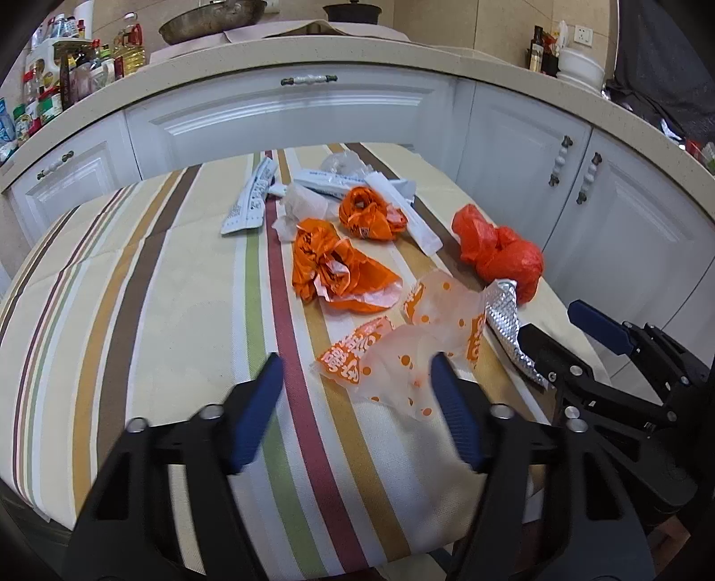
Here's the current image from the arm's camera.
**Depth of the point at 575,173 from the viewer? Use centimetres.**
The camera is 39.1 centimetres from the point at 575,173.

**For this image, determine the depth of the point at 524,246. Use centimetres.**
Depth: 17.7 centimetres.

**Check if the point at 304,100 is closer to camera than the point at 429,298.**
No

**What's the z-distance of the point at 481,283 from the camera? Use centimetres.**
About 20.8 centimetres.

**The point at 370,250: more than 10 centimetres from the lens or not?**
Yes

